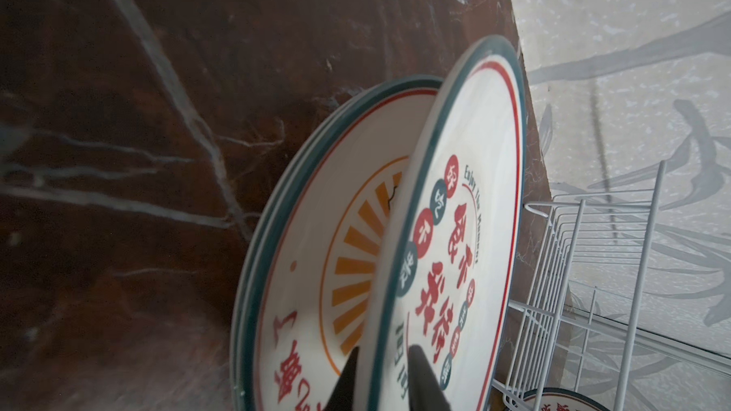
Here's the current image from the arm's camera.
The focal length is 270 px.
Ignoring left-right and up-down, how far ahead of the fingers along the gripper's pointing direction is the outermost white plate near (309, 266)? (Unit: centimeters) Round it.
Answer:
Approximately 2 cm.
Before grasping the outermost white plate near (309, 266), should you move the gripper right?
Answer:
No.
